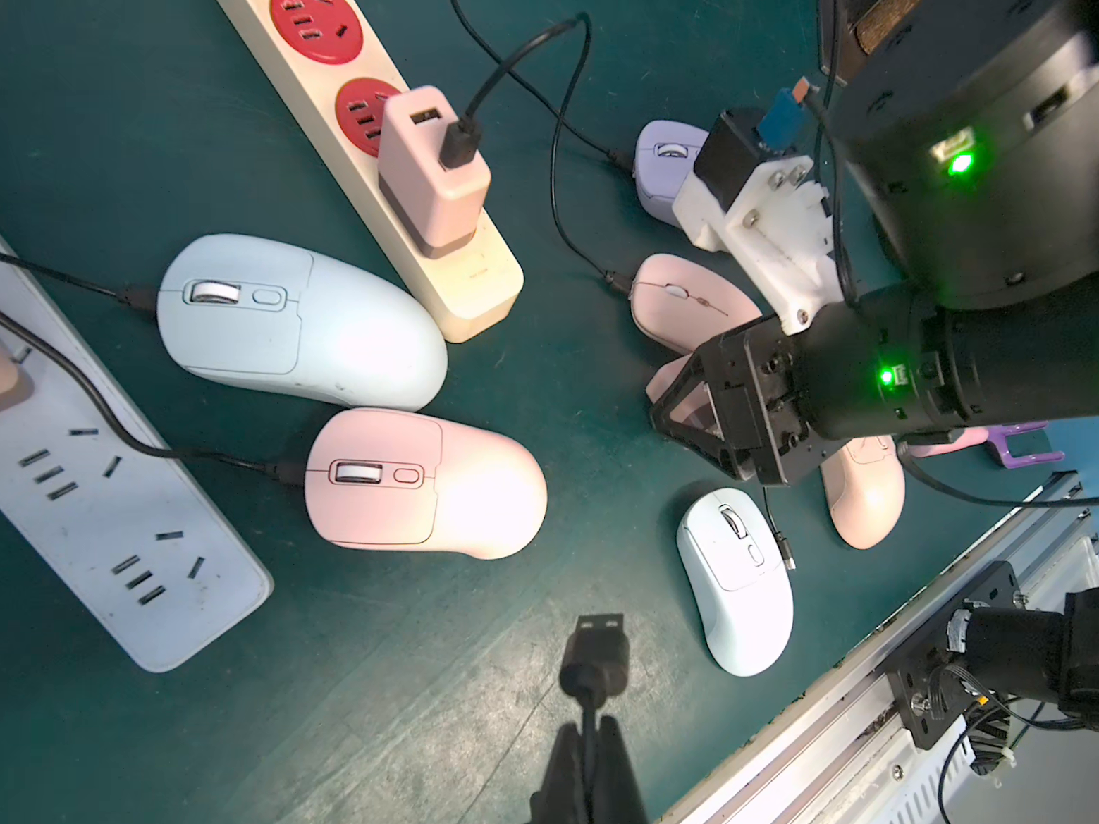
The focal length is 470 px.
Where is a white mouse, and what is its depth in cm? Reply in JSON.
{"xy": [273, 318], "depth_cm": 18.5}
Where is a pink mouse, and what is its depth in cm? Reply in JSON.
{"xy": [414, 483], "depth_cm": 19.9}
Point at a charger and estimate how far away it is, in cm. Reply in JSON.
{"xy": [433, 168], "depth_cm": 17.7}
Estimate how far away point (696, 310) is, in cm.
29.4
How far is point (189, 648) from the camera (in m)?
0.17
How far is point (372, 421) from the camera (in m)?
0.20
